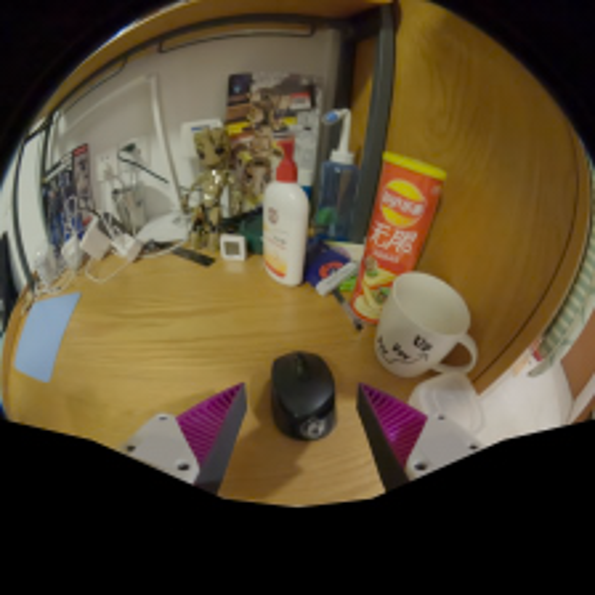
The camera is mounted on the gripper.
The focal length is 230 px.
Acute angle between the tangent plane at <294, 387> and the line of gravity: 78 degrees
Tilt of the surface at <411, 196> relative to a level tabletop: 89 degrees
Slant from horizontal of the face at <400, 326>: 89 degrees
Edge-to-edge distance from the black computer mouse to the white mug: 6.8 cm
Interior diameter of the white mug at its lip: 8.6 cm
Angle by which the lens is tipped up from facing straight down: 48 degrees
